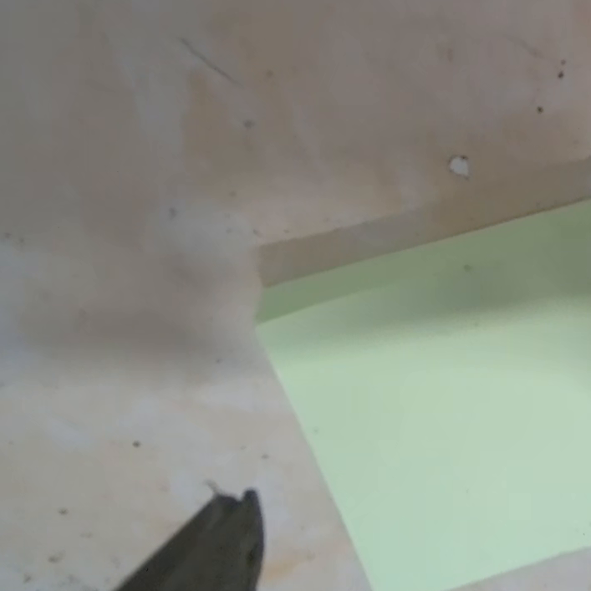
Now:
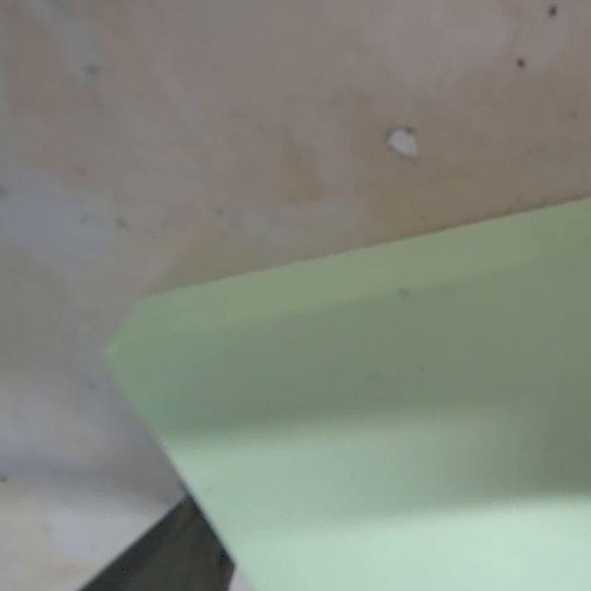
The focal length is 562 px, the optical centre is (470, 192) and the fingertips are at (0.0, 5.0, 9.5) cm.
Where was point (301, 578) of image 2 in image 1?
[380, 506]
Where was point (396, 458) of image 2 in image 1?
[458, 392]
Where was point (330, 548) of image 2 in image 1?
[406, 471]
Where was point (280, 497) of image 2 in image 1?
[370, 435]
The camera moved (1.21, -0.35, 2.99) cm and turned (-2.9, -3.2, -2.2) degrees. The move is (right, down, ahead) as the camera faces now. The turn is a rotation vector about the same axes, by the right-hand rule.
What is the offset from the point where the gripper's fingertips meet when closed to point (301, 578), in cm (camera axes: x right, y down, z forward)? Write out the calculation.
In image 1: (380, 506)
Lens distortion: small
Without the rotation = (380, 506) rotated by (2.9, 3.2, 2.2) degrees = (403, 465)
Parallax in y = 465 - 578 = -113 px
Pixels from centre = 465 - 192 = 273 px
Depth = (focal length * move down - pixels from centre * move ahead) / parallax = (562 * (-0.35) - 273 * 2.99) / (-113) = (-196.7 - 816.27) / (-113) = -1012.97 / (-113) = 9.0 cm
Right of the camera ~ -2.7 cm
Down from the camera ~ 5.7 cm
From the fingertips = (right, down, depth) - fingertips = (-2.7, 5.7, 9.0) - (0.0, 5.0, 9.5) = (-2.7, 0.7, -0.5) cm
Between the fingers? maybe
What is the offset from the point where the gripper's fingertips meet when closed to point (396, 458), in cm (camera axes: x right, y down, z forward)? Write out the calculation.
In image 1: (458, 392)
Lens distortion: small
Without the rotation = (458, 392) rotated by (2.9, 3.2, 2.2) degrees = (482, 360)
Parallax in y = 360 - 458 = -98 px
Pixels from centre = 360 - 192 = 168 px
Depth = (focal length * move down - pixels from centre * move ahead) / parallax = (562 * (-0.35) - 168 * 2.99) / (-98) = (-196.7 - 502.32) / (-98) = -699.02 / (-98) = 7.1 cm
Right of the camera ~ -0.9 cm
Down from the camera ~ 3.1 cm
From the fingertips = (right, down, depth) - fingertips = (-0.9, 3.1, 7.1) - (0.0, 5.0, 9.5) = (-0.9, -1.9, -2.4) cm
Between the fingers? no
